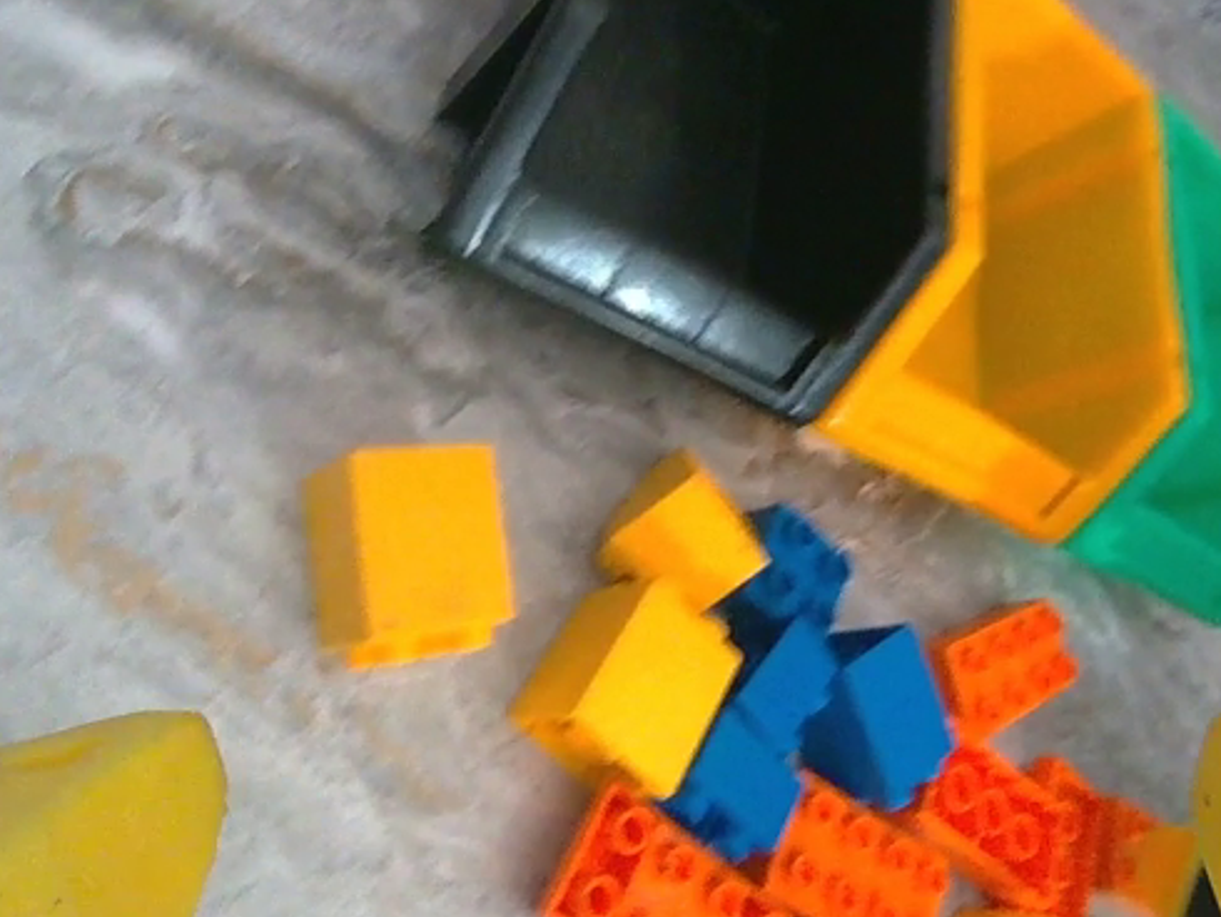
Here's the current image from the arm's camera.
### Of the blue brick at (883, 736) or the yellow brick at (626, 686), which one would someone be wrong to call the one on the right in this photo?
The yellow brick.

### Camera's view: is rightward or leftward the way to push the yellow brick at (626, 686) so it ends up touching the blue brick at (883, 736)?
Rightward.

